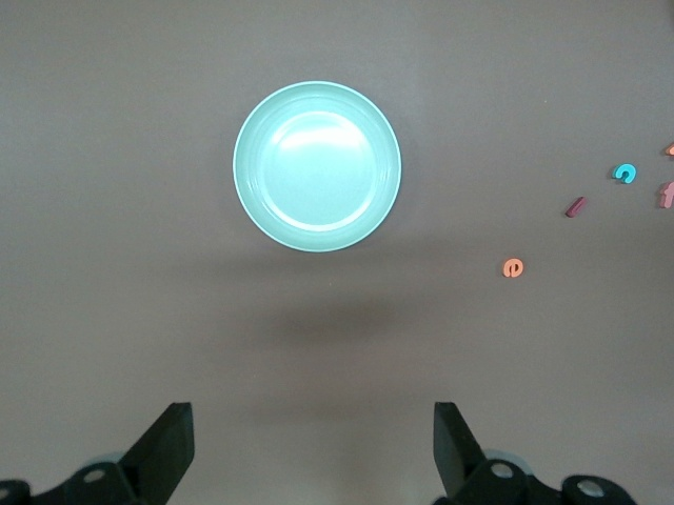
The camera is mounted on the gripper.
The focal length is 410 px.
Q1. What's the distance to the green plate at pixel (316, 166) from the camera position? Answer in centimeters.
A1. 49.8 cm or so.

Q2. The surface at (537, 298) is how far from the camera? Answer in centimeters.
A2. It's roughly 54.2 cm from the lens.

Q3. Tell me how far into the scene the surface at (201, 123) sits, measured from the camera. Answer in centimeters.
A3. 48.9 cm or so.

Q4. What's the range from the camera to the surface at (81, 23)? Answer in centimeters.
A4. Roughly 46.4 cm.

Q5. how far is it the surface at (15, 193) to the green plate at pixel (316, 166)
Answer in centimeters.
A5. It's about 37.6 cm.

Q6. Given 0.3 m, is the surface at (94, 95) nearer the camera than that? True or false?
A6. false

